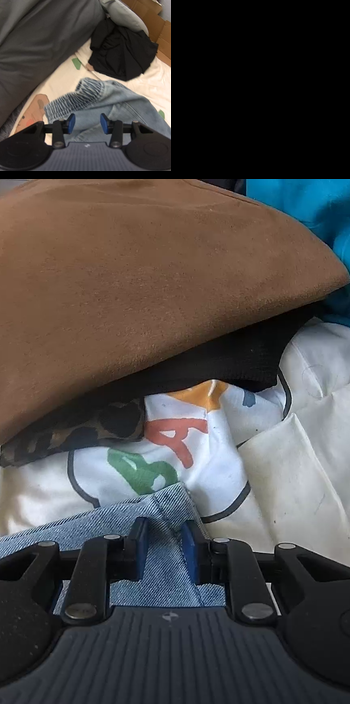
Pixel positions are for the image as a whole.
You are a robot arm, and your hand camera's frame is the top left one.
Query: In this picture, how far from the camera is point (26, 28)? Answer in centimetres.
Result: Roughly 19.2 cm
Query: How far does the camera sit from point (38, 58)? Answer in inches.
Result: Roughly 10.4 in
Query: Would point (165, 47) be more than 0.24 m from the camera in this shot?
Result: Yes
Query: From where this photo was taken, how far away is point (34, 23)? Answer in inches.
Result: Roughly 7.9 in
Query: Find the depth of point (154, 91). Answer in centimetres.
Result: Roughly 28.9 cm
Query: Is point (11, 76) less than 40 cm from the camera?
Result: Yes
